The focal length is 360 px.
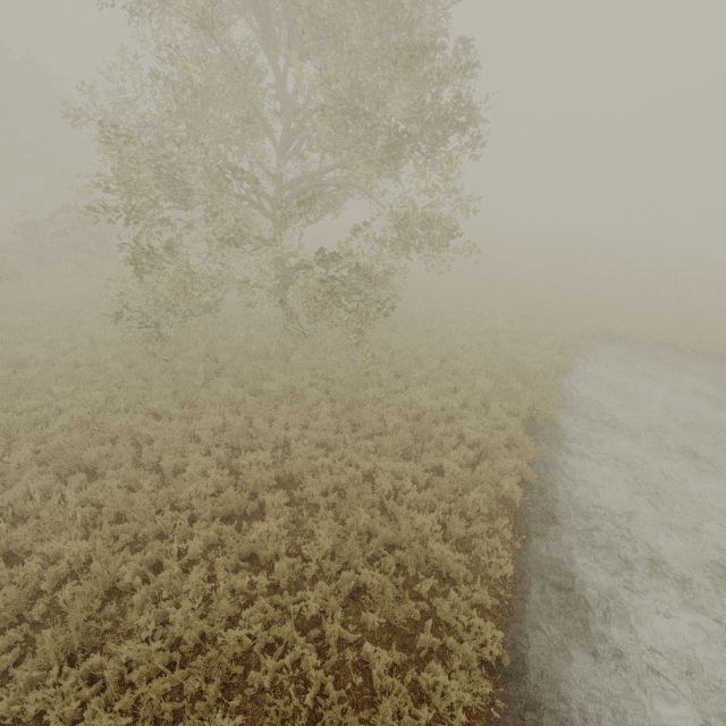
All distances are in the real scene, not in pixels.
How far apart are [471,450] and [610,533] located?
10.7 feet

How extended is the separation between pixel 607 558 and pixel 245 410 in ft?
29.0

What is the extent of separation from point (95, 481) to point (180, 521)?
8.86 ft

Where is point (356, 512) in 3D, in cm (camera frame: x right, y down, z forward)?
(-12, 298, 726)

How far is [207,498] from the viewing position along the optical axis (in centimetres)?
736

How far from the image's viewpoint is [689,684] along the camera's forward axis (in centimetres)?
559

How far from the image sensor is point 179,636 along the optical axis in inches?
210

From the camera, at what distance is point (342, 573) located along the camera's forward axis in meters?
6.12

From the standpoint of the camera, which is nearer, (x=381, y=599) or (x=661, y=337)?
(x=381, y=599)

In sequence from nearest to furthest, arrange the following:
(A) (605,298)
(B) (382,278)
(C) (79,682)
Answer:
1. (C) (79,682)
2. (B) (382,278)
3. (A) (605,298)

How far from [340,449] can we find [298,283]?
4451 mm

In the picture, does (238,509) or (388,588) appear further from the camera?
(238,509)

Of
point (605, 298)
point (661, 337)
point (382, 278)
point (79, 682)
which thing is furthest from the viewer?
point (605, 298)

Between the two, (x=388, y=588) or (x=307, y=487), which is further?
(x=307, y=487)

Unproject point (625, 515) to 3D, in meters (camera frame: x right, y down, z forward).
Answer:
(6.02, 3.50, 8.32)

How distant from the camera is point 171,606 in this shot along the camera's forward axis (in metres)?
5.70

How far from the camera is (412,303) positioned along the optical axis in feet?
60.8

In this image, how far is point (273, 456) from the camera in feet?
29.2

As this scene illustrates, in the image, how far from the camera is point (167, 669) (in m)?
4.94

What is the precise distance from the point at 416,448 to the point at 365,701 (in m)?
5.19
